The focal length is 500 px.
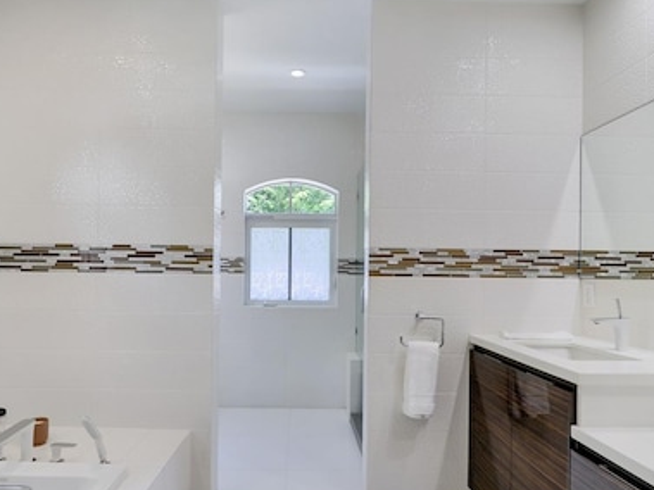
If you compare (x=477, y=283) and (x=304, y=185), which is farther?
(x=304, y=185)

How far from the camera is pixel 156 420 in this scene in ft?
8.11

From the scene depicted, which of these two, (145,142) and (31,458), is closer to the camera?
(31,458)

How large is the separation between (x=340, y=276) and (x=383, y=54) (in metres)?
2.24

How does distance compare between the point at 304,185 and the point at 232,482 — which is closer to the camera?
the point at 232,482

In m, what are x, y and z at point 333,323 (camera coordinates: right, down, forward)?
(0.05, 0.71, 4.41)

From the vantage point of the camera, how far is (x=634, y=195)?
2.31m

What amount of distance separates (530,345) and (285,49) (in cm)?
227

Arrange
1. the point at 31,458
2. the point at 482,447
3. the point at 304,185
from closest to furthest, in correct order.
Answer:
the point at 31,458 → the point at 482,447 → the point at 304,185

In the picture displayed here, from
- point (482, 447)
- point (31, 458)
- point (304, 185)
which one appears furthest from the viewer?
point (304, 185)

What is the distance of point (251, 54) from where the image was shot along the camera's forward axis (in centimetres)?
329

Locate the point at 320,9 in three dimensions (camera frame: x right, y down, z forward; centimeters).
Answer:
(-4, -126, 274)

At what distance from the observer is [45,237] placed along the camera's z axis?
8.21 ft

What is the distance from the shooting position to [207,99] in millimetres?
2570

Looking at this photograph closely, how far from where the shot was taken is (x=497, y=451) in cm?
225

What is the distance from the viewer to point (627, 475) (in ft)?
4.58

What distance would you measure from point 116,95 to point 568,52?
2367 millimetres

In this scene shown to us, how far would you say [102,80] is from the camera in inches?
101

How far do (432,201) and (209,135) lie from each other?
47.2 inches

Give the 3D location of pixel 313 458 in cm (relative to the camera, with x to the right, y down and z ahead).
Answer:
(-10, 140, 318)

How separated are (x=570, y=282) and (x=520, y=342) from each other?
0.45m

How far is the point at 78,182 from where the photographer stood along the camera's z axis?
2.52m

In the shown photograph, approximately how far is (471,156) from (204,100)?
1411 mm
